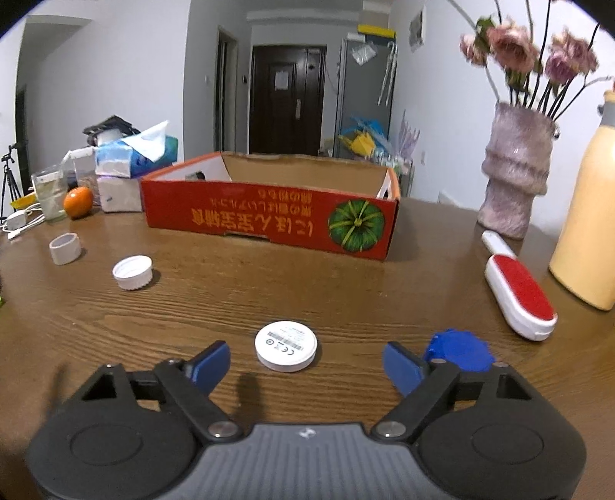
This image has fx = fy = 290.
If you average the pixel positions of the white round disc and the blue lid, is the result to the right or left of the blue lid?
Left
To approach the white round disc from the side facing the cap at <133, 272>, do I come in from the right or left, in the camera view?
Left
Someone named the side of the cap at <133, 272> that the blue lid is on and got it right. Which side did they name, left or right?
Right
